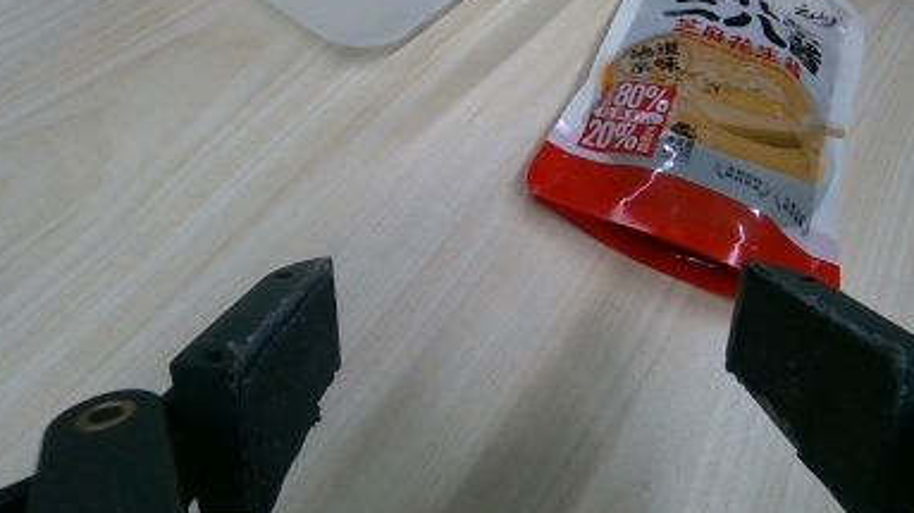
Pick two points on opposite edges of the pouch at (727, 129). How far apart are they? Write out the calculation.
Physical size ~ 9.9 cm
Edge pixels: (561, 113), (844, 141)
Size in the image = sqrt((844 - 561)**2 + (141 - 113)**2) = 284 px
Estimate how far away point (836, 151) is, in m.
0.174
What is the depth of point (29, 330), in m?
0.125
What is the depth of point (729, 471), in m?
0.129
